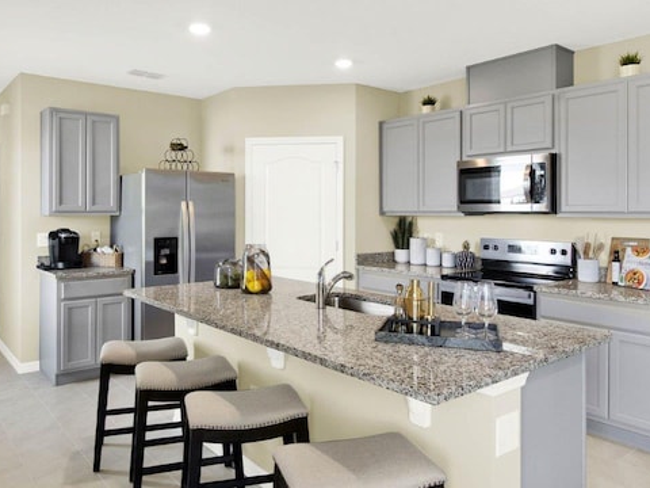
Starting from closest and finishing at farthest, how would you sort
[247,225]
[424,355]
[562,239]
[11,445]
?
[424,355] < [11,445] < [562,239] < [247,225]

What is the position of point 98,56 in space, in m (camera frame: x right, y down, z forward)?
(-1.71, -1.42, 4.05)

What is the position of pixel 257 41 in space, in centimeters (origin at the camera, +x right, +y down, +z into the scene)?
(-47, -140, 379)

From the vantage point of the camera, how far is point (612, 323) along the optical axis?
335 cm

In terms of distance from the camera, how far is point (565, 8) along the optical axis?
331cm

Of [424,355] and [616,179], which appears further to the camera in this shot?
[616,179]

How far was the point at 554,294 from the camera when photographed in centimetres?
360

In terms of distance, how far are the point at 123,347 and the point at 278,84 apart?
3.03 m

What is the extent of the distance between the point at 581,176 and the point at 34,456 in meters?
3.83

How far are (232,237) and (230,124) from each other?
3.70ft

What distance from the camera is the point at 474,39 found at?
12.7 ft

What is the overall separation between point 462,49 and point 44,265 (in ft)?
12.4

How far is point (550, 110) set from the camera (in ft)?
13.0

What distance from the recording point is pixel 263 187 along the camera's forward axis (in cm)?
512

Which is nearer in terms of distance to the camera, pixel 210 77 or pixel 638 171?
pixel 638 171

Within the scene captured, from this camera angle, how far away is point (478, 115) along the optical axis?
4423 mm

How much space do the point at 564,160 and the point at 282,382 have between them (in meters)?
2.62

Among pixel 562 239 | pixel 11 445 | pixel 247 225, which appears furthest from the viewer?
pixel 247 225

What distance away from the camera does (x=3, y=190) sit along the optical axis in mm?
4992

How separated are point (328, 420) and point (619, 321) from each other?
2011 millimetres

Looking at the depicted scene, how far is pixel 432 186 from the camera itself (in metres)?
4.81

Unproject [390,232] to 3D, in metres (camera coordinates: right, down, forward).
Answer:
(0.62, -0.11, 5.34)
